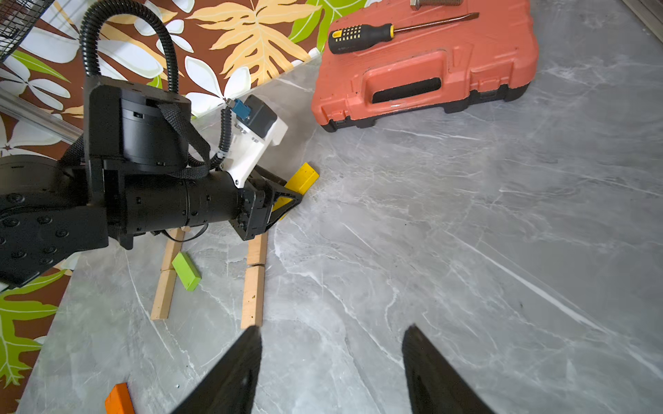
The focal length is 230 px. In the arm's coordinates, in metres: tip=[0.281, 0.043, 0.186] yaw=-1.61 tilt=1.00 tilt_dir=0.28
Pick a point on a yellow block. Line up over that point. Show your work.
Yellow block: at (307, 176)
Spot straight below the gripper: (406, 335)
Error right in the image ≈ -0.117 m
Error up in the image ≈ 0.200 m
Image right, in the arm's axes = (cos(yaw), sin(yaw)) = (cos(-1.61), sin(-1.61)) = (-0.039, -0.999)
Image up, in the arm's axes = (-sin(yaw), cos(yaw)) = (0.999, -0.039)
Move = error right × image right + error up × image up = -0.117 × (-0.039, -0.999) + 0.200 × (0.999, -0.039) = (0.204, 0.109) m
Goal = tip + move = (0.281, 0.043) + (0.204, 0.109) = (0.485, 0.152) m
Distance to move = √(0.204² + 0.109²) = 0.231 m
Lined up already (within 0.02 m)? 0.231 ≥ 0.02, so no
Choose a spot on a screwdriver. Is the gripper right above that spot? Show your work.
Screwdriver: at (357, 38)
Spot straight below the gripper: (406, 335)
Error right in the image ≈ -0.005 m
Error up in the image ≈ 0.341 m
Image right, in the arm's axes = (cos(yaw), sin(yaw)) = (cos(-1.61), sin(-1.61)) = (-0.039, -0.999)
Image up, in the arm's axes = (-sin(yaw), cos(yaw)) = (0.999, -0.039)
Move = error right × image right + error up × image up = -0.005 × (-0.039, -0.999) + 0.341 × (0.999, -0.039) = (0.341, -0.008) m
Goal = tip + move = (0.281, 0.043) + (0.341, -0.008) = (0.622, 0.035) m
Distance to move = √(0.341² + (-0.008)²) = 0.341 m
Lined up (within 0.02 m)? 0.341 ≥ 0.02, so no
